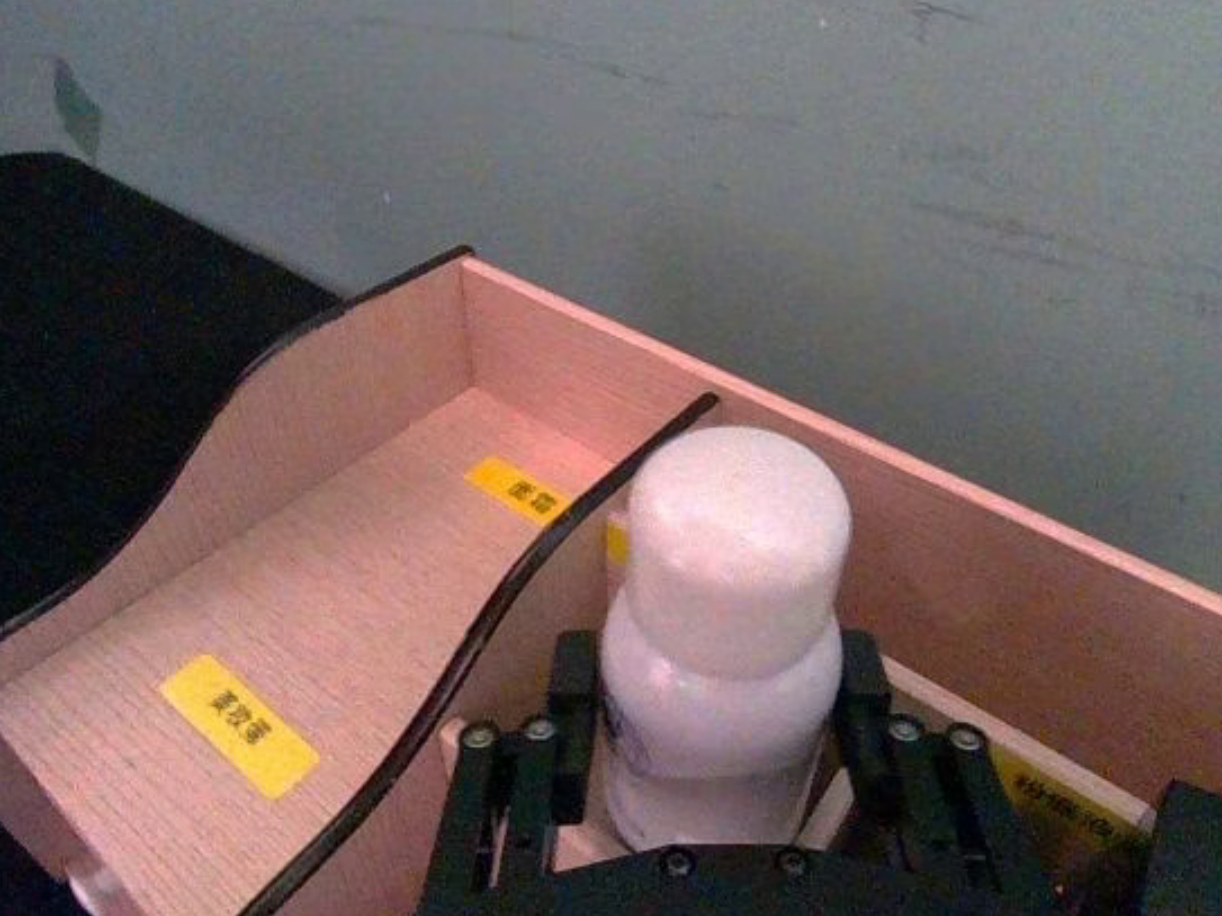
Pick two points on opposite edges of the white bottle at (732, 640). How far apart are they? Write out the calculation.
Real size ≈ 3.8 cm
Opposite edges: (605, 631), (838, 648)
Apparent size = sqrt((838 - 605)^2 + (648 - 631)^2) = 234 px
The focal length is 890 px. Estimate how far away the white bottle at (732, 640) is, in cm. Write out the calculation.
Depth = focal length * real size / apparent size = 890 * 3.8 / 234 = 14.5 cm
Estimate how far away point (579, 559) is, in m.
0.221
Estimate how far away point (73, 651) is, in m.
0.234
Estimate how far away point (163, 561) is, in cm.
25.0
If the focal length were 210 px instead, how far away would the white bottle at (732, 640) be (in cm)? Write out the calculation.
Depth = focal length * real size / apparent size = 210 * 3.8 / 234 = 3.4 cm
